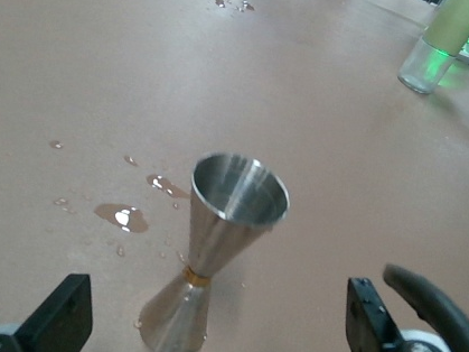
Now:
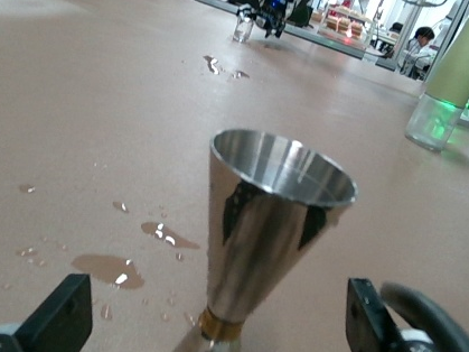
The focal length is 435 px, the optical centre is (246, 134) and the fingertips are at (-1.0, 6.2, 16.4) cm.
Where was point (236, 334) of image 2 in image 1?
[207, 283]
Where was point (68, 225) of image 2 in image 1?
[89, 178]
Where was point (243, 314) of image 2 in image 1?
[212, 272]
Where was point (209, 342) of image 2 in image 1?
[189, 285]
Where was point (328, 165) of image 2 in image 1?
[276, 183]
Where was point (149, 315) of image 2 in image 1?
[151, 253]
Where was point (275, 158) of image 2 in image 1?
[241, 171]
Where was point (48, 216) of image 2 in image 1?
[73, 171]
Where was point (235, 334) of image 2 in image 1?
[206, 283]
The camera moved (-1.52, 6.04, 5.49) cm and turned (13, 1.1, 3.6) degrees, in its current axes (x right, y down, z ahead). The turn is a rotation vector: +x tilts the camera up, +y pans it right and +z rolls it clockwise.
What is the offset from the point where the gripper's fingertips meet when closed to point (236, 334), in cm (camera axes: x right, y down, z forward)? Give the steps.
Match in image 1: (207, 283)
Lens distortion: small
Without the rotation = (207, 283) rotated by (-13, -1.1, -3.6) degrees = (207, 408)
Parallax in y = 408 - 334 = 74 px
Pixels from centre = 408 - 134 = 274 px
Depth = (focal length · move down - pixels from centre · move ahead) / parallax = (435 · 6.04 - 274 · 5.49) / 74 = (2627.4 - 1504.26) / 74 = 1123.14 / 74 = 15.2 cm
Right of the camera = (x - centre x) · depth / focal length = (236 - 246) · 15.2 / 435 = -0.3 cm
Down from the camera = (y - centre y) · depth / focal length = (334 - 134) · 15.2 / 435 = 7.0 cm
Offset = (right, down, depth) - fingertips = (-0.3, 7.0, 15.2) - (-1.0, 6.2, 16.4) = (0.7, 0.8, -1.2) cm
Between the fingers? yes
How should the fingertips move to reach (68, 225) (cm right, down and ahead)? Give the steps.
Match in image 1: (89, 178)
Lens distortion: small
Without the rotation = (89, 178) rotated by (-13, -1.1, -3.6) degrees = (77, 293)
Parallax in y = 293 - 225 = 68 px
Pixels from centre = 293 - 134 = 159 px
Depth = (focal length · move down - pixels from centre · move ahead) / parallax = (435 · 6.04 - 159 · 5.49) / 68 = (2627.4 - 872.91) / 68 = 1754.49 / 68 = 25.8 cm
Right of the camera = (x - centre x) · depth / focal length = (68 - 246) · 25.8 / 435 = -10.6 cm
Down from the camera = (y - centre y) · depth / focal length = (225 - 134) · 25.8 / 435 = 5.4 cm
Offset = (right, down, depth) - fingertips = (-10.6, 5.4, 25.8) - (-1.0, 6.2, 16.4) = (-9.6, -0.8, 9.4) cm
Between the fingers? no
